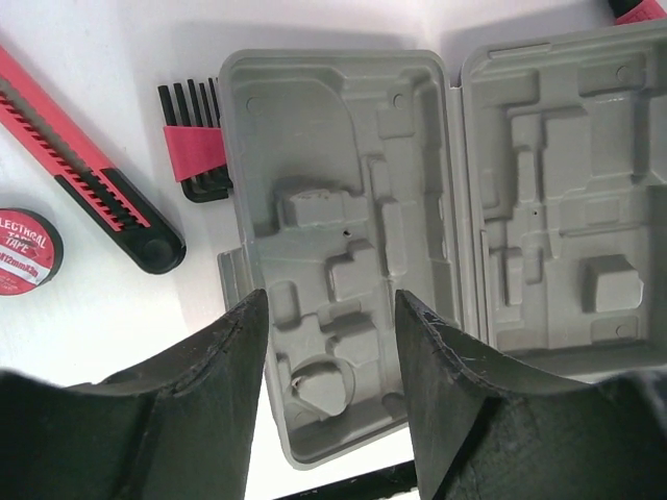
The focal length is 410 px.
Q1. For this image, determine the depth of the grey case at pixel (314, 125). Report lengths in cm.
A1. 20.5cm

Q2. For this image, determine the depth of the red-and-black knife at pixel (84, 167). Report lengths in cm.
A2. 19.5cm

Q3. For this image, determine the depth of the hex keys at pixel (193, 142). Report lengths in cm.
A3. 20.9cm

